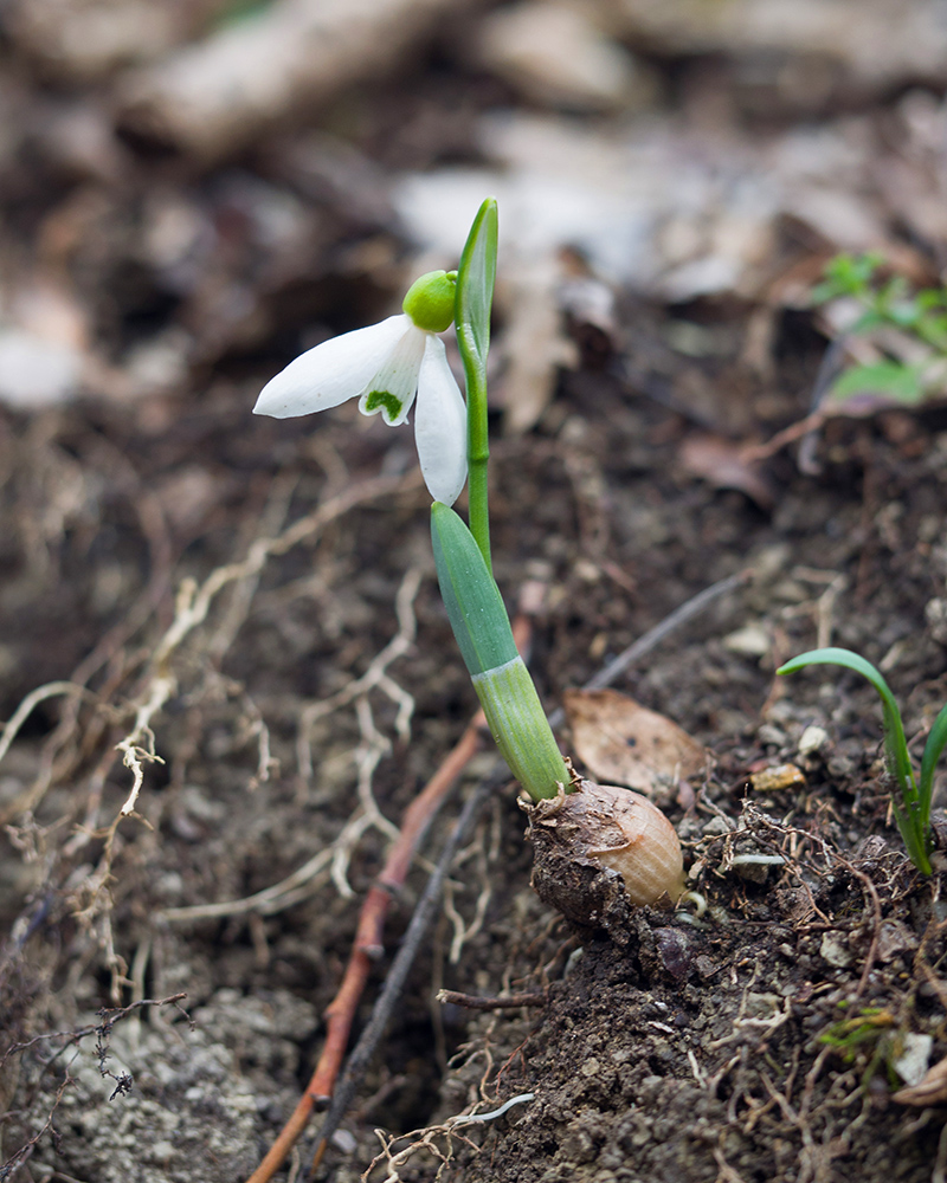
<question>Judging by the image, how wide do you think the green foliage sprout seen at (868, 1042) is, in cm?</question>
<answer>Just about 1.0 centimetres.</answer>
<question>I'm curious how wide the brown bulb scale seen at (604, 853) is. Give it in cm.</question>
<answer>I'd say 2.3 centimetres.</answer>
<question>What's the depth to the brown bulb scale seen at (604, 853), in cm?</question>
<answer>Roughly 18.5 centimetres.</answer>
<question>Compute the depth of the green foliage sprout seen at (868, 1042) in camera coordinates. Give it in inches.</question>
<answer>Close to 6.4 inches.</answer>
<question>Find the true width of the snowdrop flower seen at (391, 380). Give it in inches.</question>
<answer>Somewhere near 1.1 inches.</answer>
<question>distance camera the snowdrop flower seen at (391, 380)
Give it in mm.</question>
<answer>It's roughly 191 millimetres from the lens.</answer>
